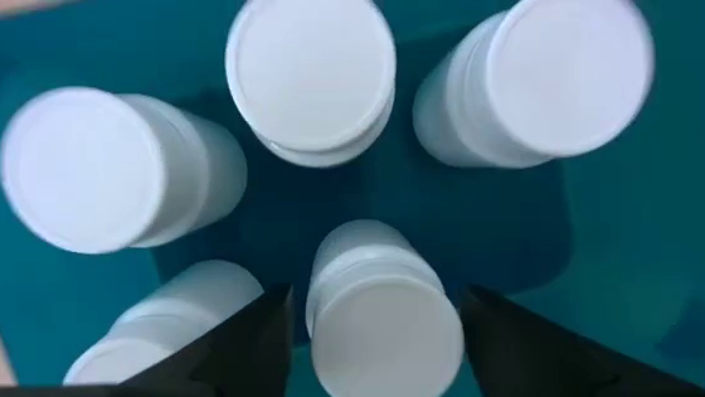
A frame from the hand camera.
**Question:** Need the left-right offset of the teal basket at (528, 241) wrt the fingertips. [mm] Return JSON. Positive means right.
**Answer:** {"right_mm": 67}

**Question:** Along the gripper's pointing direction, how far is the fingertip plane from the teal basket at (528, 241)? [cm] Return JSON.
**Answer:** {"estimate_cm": 6.2}

